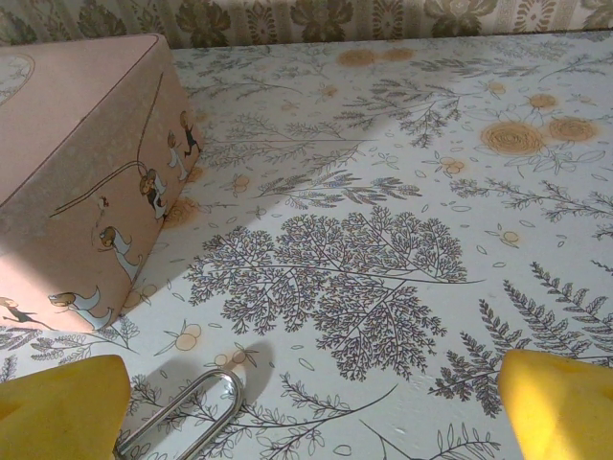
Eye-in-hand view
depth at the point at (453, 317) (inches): 7.1
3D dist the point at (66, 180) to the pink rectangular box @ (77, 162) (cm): 1.1
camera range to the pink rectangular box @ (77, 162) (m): 0.175
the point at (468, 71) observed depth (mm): 331
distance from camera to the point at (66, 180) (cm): 16.9
